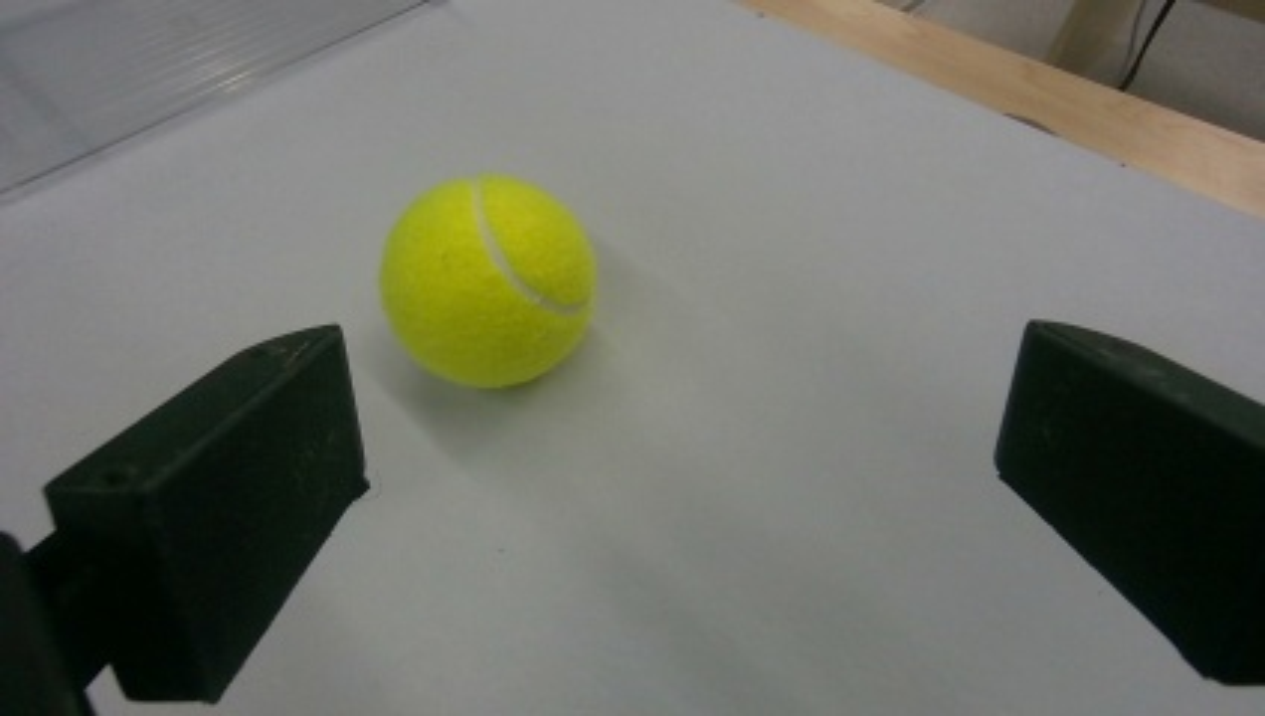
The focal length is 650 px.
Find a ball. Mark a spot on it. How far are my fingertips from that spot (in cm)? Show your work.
Where the fingertips would meet: pixel (682, 395), depth ≈ 11.2 cm
Ball: pixel (490, 278), depth ≈ 17.9 cm
Forward = object depth - fingertip depth = 17.9 - 11.2 = 6.7 cm
Right of the fingertips ≈ -4.8 cm
Down from the fingertips ≈ -2.8 cm
Distance = sqrt(forward^2 + right^2 + down^2) = sqrt(6.7^2 + (-4.8)^2 + (-2.8)^2) = 8.7 cm
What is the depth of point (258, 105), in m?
0.33
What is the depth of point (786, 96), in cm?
32.9
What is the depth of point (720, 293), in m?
0.25
